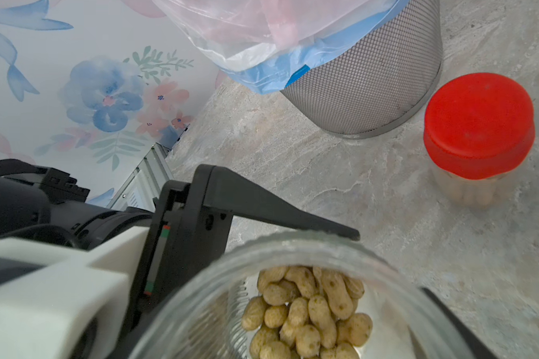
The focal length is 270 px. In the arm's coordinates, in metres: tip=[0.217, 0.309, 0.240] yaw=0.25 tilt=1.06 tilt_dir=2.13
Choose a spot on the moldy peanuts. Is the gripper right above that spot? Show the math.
Moldy peanuts: pixel (309, 320)
Going straight down, the gripper lands at: (308, 301)
Error right in the image ≈ 0.000 m
Error up in the image ≈ -0.005 m
Image right, in the arm's axes = (cos(yaw), sin(yaw)) = (cos(0.25), sin(0.25)) = (0.969, 0.247)
Image up, in the arm's axes = (-sin(yaw), cos(yaw)) = (-0.247, 0.969)
Move = error right × image right + error up × image up = 0.000 × (0.969, 0.247) + (-0.005) × (-0.247, 0.969) = (0.001, -0.005) m
Goal = tip + move = (0.217, 0.309) + (0.001, -0.005) = (0.218, 0.304) m
Distance to move = √(0.001² + (-0.005)²) = 0.005 m
Lined up (within 0.02 m)? 0.005 < 0.02, so yes
